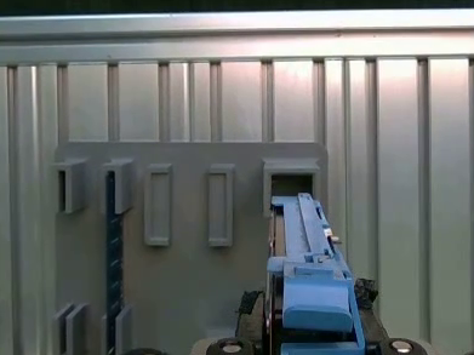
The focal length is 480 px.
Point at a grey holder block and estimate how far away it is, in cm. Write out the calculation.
Position in the image: (221, 178)
Opposite edges: (221, 165), (221, 246)
Apparent span = 246 − 165 = 81 px
Real span ≈ 6.0 cm
Depth = focal length × real span / apparent span = 480 × 6.0 / 81 = 35.6 cm
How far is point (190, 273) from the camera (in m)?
0.358
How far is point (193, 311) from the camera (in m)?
0.359
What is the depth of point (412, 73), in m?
0.367
